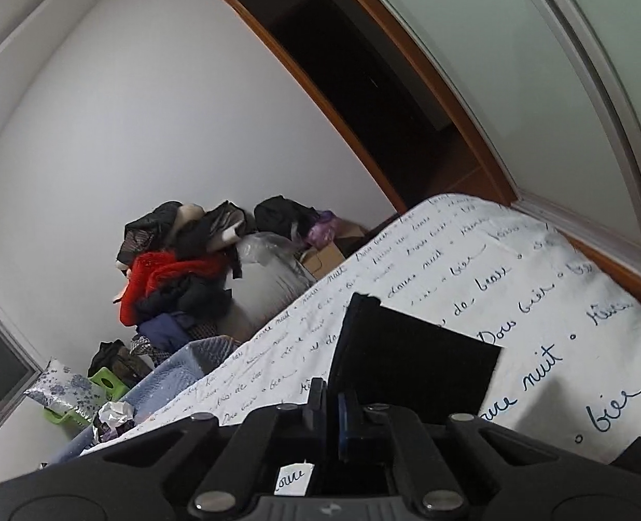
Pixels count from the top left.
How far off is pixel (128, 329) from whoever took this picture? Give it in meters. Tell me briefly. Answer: I'd estimate 2.76 m.
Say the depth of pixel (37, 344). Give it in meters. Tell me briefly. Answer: The depth is 2.38 m.
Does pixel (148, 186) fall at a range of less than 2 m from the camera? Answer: No.
